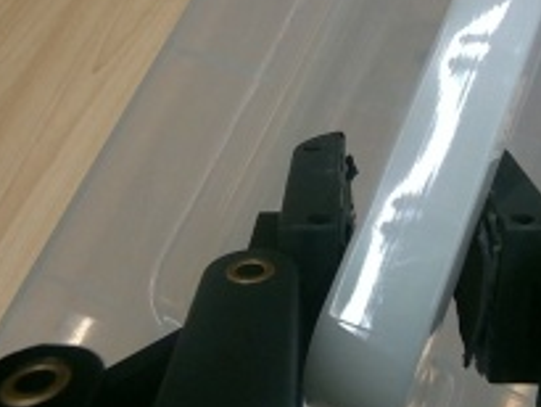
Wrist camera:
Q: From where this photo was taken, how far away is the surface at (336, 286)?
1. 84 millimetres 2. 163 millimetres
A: 1.
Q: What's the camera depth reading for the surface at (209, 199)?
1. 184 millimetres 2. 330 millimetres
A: 2.
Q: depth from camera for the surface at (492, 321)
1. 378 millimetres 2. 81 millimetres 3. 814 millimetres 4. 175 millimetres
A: 2.
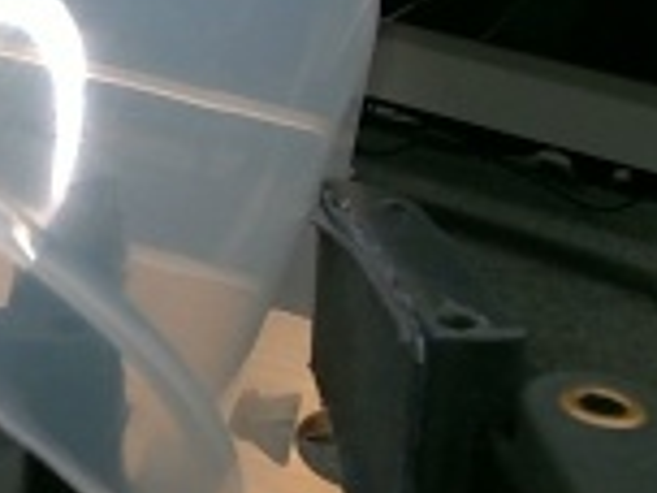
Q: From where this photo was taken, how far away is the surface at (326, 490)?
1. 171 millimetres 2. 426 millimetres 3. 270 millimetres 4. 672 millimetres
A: 2.
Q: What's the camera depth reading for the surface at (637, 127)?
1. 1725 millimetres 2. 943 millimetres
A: 1.
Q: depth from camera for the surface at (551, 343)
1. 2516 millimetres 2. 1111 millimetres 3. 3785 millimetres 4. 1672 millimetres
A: 4.
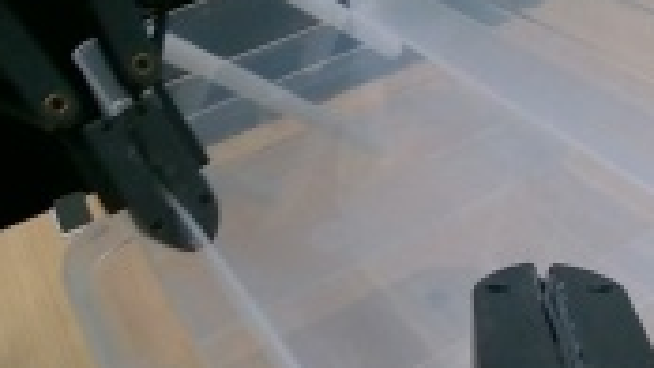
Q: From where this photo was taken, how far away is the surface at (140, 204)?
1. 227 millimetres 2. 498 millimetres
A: 1.
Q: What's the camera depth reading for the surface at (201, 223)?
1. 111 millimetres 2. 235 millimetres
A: 2.
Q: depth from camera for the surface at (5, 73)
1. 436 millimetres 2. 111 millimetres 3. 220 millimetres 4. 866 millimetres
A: 3.
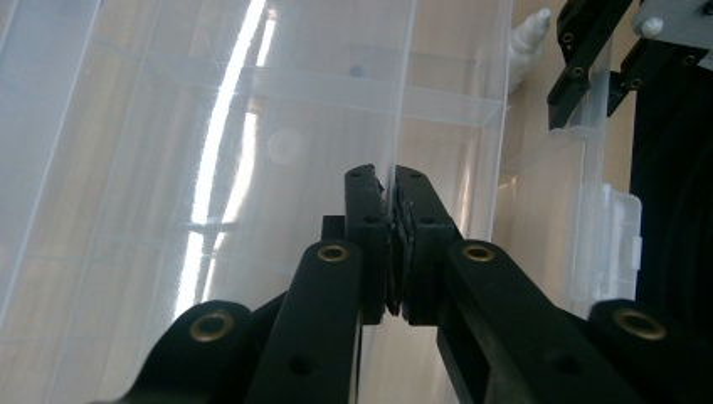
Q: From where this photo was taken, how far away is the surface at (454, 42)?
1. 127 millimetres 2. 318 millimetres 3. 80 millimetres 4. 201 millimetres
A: 2.
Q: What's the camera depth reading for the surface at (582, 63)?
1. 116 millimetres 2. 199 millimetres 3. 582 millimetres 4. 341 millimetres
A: 2.
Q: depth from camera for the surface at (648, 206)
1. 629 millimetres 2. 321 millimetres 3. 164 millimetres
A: 2.
